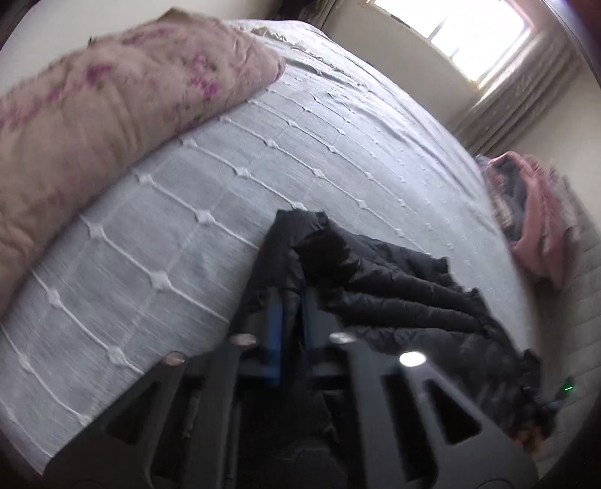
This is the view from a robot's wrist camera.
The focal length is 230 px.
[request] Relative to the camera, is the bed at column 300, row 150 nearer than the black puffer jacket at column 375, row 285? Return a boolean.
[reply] False
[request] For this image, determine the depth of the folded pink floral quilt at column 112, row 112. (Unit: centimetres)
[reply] 12 cm, roughly.
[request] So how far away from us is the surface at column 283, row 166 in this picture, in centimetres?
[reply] Somewhere near 25 cm.
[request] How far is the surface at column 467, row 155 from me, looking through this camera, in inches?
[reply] Its depth is about 40 in.
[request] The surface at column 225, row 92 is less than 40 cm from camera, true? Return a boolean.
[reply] True
